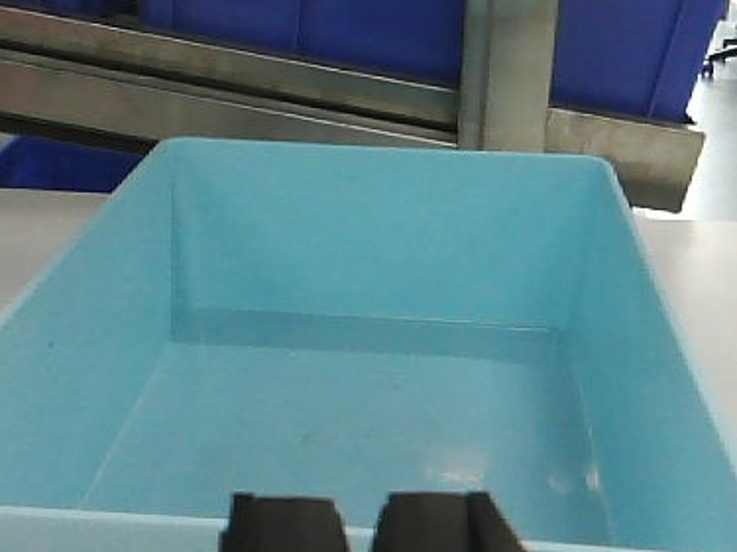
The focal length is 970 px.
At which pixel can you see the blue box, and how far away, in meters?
[337,252], 0.546 meters

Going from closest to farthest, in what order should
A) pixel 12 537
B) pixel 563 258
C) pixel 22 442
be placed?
pixel 12 537
pixel 22 442
pixel 563 258

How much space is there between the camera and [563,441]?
18.12 inches

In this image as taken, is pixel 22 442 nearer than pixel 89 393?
Yes

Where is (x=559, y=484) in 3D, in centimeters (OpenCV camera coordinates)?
(8.5, 9.3, 43.1)

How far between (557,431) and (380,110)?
351 mm

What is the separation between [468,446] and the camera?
45.6cm

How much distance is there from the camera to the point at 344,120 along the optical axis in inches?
28.95

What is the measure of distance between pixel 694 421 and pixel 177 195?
0.32 metres

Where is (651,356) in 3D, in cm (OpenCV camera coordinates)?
(10.8, 3.1, 37.1)

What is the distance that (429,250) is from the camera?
21.32 inches

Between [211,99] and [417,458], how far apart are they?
0.39 meters

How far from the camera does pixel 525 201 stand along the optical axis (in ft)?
1.72

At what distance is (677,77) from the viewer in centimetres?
74.4

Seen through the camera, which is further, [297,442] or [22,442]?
[297,442]

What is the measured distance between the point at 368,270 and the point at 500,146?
0.664 ft

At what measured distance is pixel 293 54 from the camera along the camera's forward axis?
755mm

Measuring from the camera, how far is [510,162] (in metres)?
0.52
